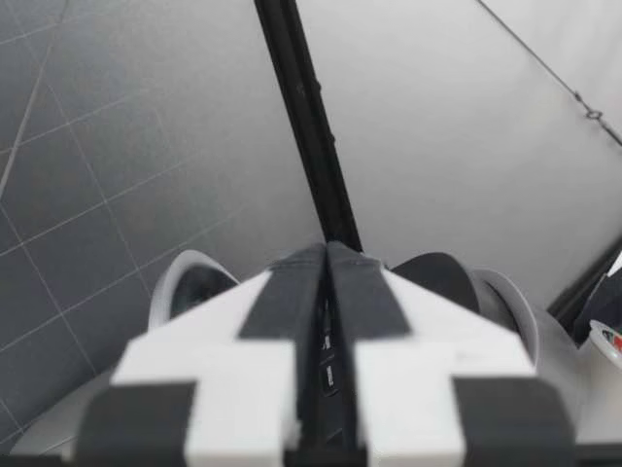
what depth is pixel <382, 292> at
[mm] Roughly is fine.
Roughly 86 millimeters.
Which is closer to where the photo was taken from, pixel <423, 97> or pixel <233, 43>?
Pixel <233, 43>.
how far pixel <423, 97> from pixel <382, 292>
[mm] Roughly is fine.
Roughly 433 millimeters.
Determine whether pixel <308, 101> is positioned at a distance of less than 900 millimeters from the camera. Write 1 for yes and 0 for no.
1
